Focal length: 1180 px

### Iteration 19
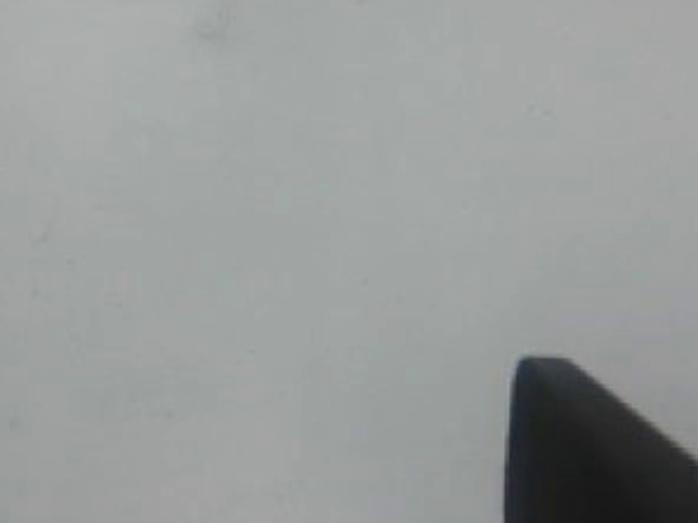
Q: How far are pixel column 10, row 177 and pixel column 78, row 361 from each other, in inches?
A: 3.4
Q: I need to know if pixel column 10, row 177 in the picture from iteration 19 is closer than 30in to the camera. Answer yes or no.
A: yes

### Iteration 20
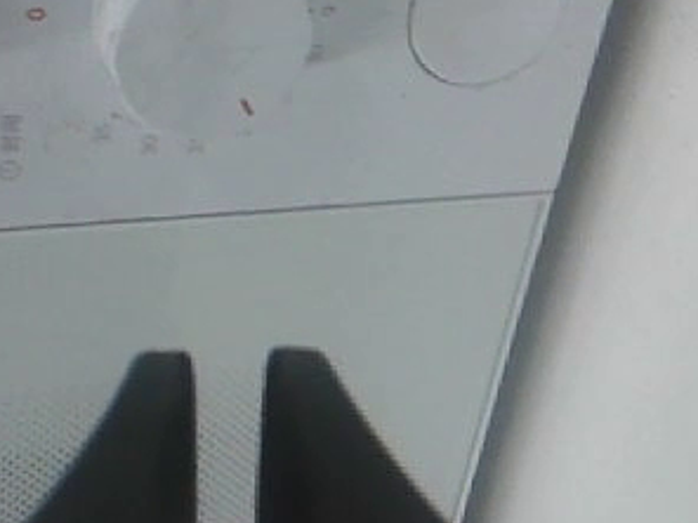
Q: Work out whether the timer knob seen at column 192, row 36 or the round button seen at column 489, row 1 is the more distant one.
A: round button
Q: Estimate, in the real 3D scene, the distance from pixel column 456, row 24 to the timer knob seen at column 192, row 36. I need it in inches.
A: 2.5
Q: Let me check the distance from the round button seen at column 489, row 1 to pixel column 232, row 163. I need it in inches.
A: 2.4
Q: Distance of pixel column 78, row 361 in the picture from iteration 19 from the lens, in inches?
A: 15.7

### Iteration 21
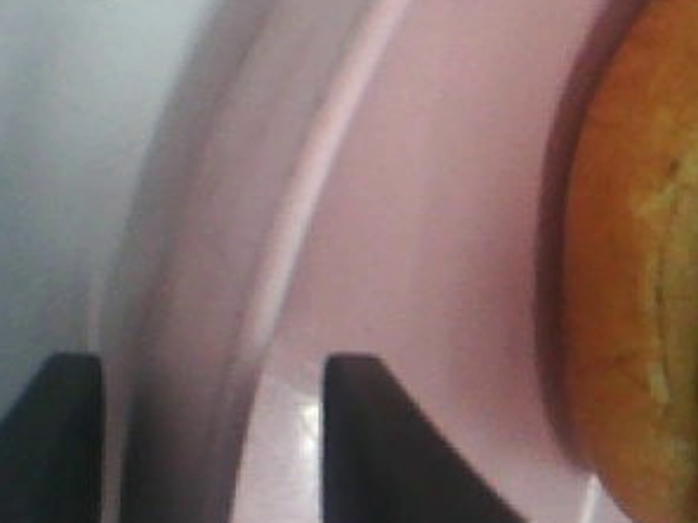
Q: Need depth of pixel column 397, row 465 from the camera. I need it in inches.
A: 4.0
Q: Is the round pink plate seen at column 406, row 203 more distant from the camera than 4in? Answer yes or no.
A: yes
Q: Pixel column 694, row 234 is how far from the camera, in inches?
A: 6.5

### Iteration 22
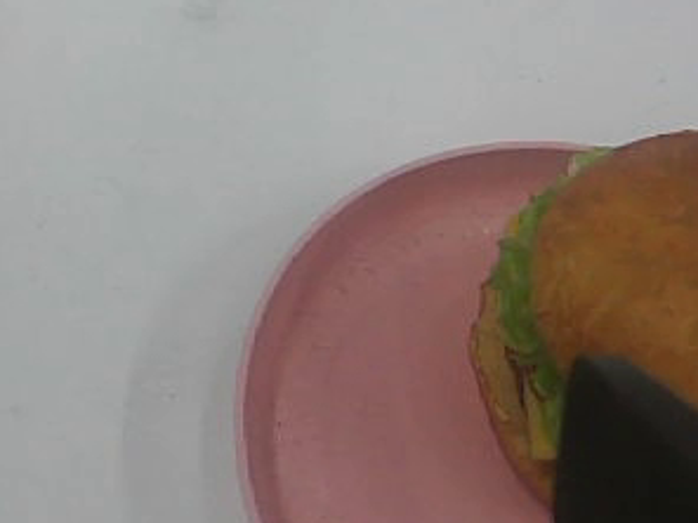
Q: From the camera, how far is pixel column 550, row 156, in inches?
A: 16.6
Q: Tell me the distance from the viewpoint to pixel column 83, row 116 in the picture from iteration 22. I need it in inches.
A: 18.0
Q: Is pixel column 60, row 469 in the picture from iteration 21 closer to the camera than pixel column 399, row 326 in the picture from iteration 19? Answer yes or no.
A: yes

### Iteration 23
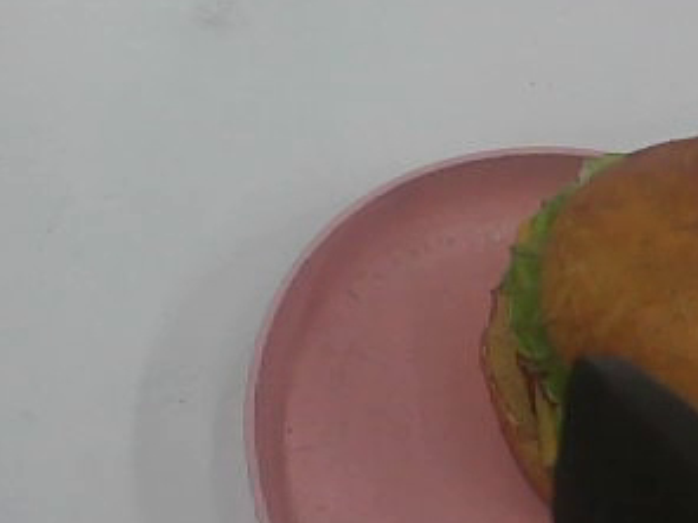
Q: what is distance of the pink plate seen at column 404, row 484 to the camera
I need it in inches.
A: 15.0
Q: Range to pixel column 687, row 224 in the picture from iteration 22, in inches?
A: 12.7
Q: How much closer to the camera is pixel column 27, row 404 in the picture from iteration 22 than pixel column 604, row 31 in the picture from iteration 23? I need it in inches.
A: 4.5
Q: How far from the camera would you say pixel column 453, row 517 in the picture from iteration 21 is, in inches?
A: 3.6
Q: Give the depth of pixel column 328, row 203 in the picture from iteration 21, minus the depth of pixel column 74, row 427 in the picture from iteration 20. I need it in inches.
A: -4.3
